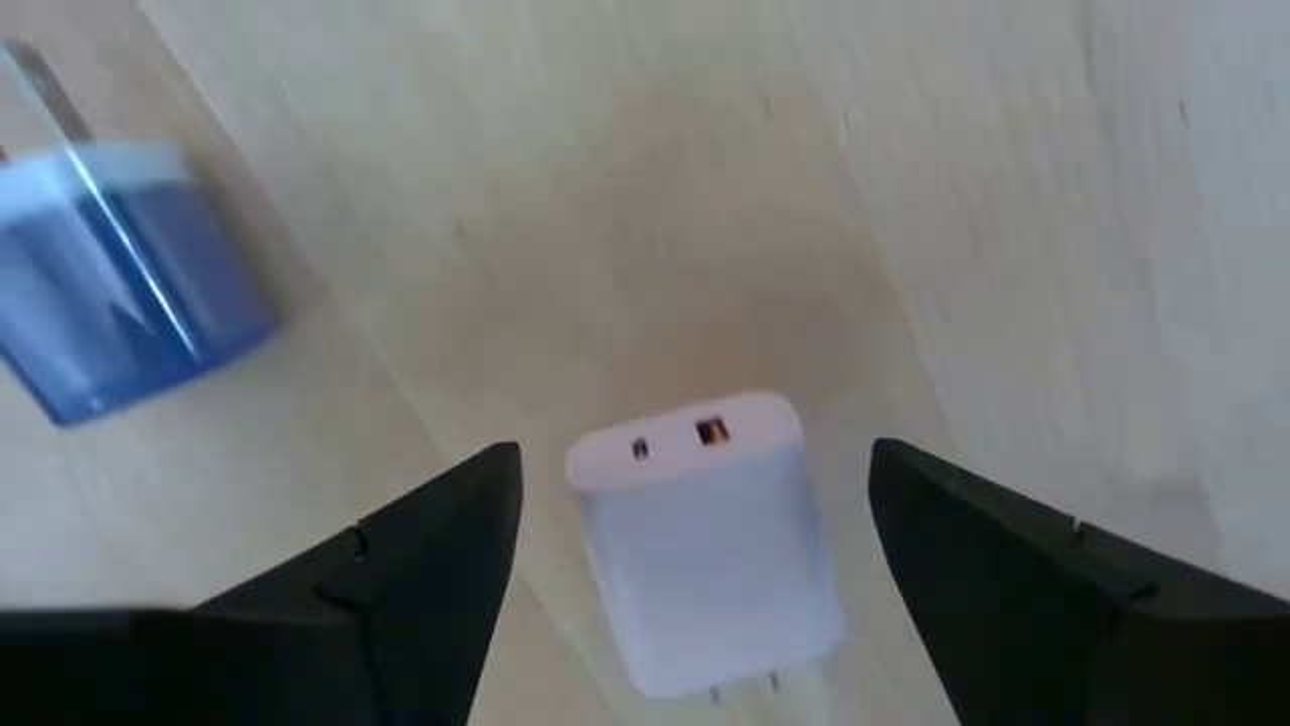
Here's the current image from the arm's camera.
If the robot picked up the small white charger block at (x=704, y=535), which horizontal direction would it need to carry it to reach the lavender plug block at (x=121, y=283)?
Left
Is the small white charger block at (x=704, y=535) narrow enough to grasp if the fingers open to 2.6 cm? Reply YES or NO.
NO
Regarding the picture, is the small white charger block at (x=704, y=535) down or up from the lavender plug block at (x=121, y=283)?
Down
